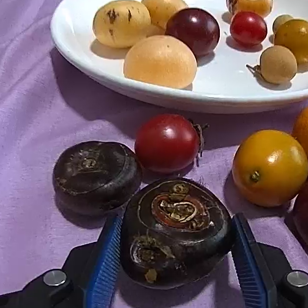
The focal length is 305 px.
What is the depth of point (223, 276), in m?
0.130
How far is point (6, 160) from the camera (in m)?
0.162
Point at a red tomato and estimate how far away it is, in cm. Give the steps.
Position in the image: (167, 143)
Opposite edges: (134, 144), (201, 144)
Size in the image = 201 − 134 = 67 px
Real size ≈ 3.4 cm
Distance from the camera = focal length × real size ÷ size in the image = 305 × 3.4 ÷ 67 = 15.5 cm
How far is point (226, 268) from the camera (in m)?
0.133
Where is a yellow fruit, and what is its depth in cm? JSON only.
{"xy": [269, 167], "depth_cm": 13.2}
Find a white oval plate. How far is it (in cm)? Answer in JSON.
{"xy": [276, 98], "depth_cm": 16.1}
